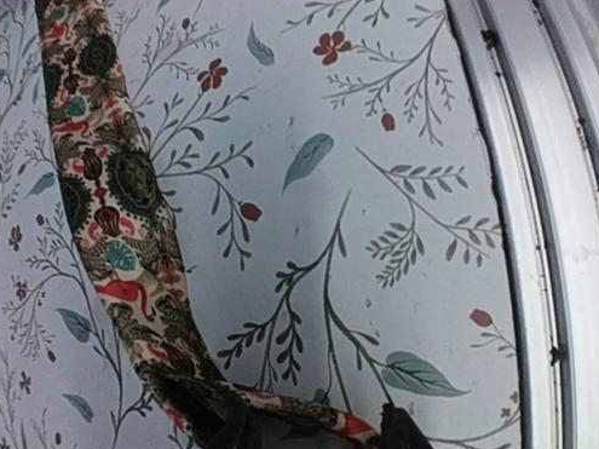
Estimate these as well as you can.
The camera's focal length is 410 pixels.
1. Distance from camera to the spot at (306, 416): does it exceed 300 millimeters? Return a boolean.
false
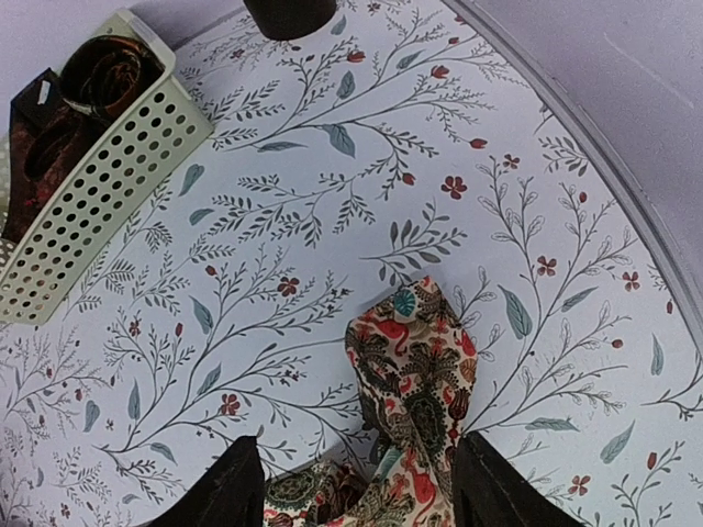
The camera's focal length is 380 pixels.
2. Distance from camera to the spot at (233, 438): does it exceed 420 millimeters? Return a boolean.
false
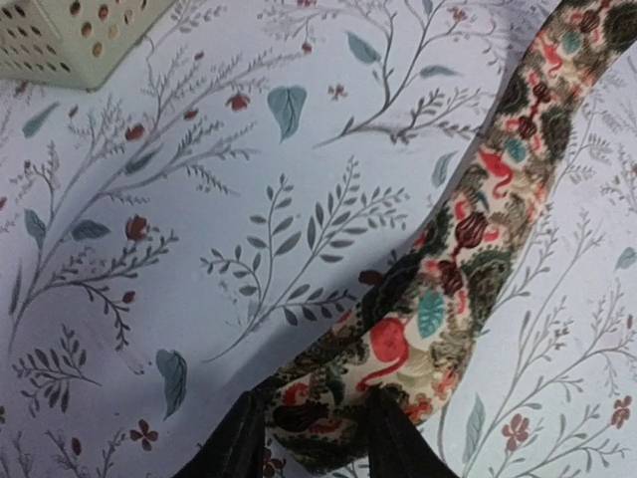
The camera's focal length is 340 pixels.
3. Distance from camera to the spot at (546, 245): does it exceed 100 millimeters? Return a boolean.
true
